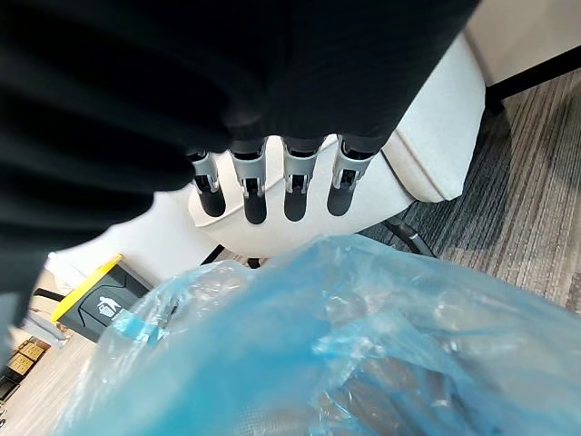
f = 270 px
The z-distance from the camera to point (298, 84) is 0.050 m.
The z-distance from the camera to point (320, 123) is 0.062 m.
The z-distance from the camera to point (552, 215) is 0.394 m.
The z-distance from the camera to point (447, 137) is 0.391 m.
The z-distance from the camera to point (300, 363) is 0.170 m.
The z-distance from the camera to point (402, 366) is 0.177 m.
